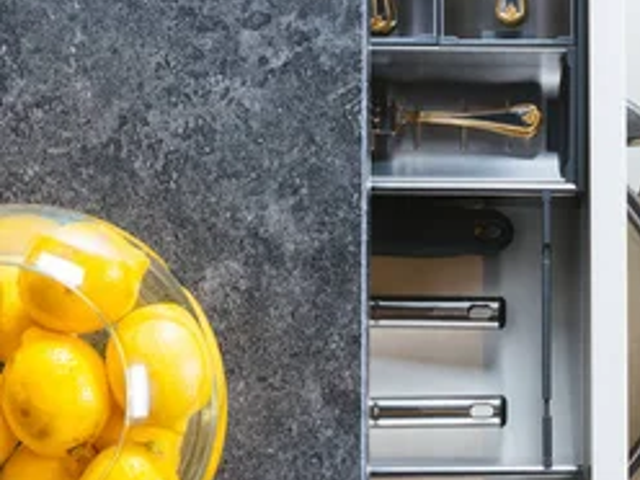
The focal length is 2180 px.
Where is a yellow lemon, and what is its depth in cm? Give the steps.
Pixel: (81, 277)
Edges: (21, 295), (145, 256)
Apparent size = √((145 − 21)² + (295 − 256)²) = 130 px
Actual size ≈ 8.3 cm
Depth = focal length × actual size / apparent size = 2180 × 8.3 / 130 = 139.2 cm
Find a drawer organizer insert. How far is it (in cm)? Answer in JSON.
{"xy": [473, 440], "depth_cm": 201.2}
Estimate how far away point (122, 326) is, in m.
1.406
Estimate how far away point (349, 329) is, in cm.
156.9
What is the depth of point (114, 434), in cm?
139.3
